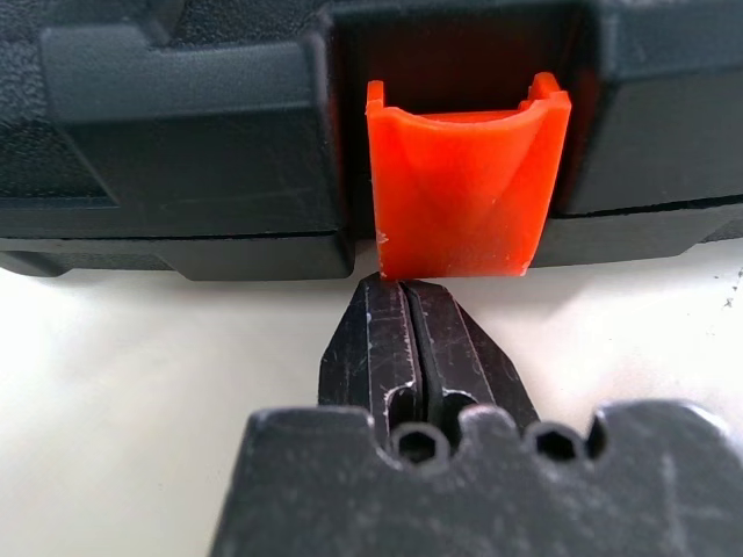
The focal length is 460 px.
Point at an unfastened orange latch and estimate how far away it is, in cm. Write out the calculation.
Pixel: (464, 192)
Endpoints: (371, 182), (556, 173)
Span in pixels = √((556 - 371)² + (182 - 173)²) = 185 px
True span ≈ 2.7 cm
Distance from the camera = focal length · true span / span in pixels = 460 · 2.7 / 185 = 6.7 cm
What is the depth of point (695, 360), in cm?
9.1
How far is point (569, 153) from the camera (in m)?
0.07
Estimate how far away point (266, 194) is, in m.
0.07
